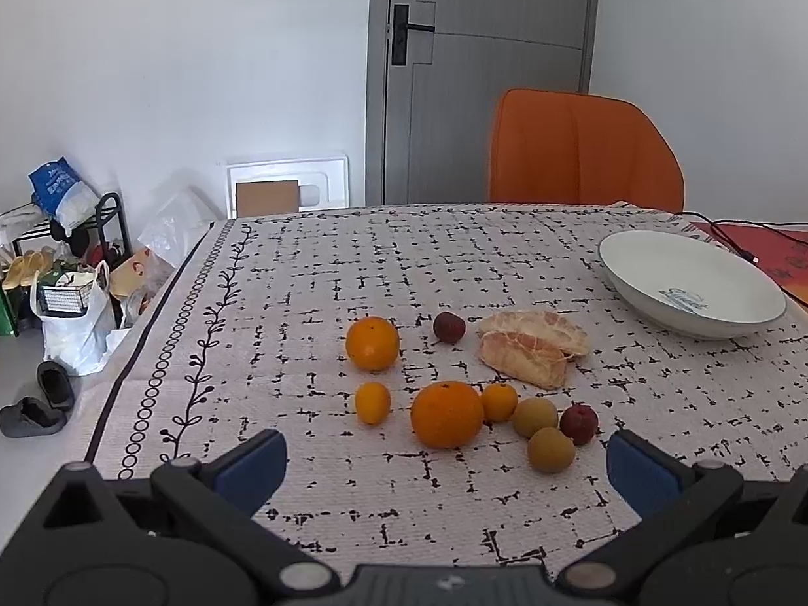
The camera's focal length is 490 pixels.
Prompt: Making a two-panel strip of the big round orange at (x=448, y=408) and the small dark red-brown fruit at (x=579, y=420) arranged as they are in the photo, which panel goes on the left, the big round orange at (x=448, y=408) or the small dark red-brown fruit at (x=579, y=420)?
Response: the big round orange

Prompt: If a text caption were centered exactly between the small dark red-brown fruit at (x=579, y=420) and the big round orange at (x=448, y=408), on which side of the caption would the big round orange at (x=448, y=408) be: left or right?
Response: left

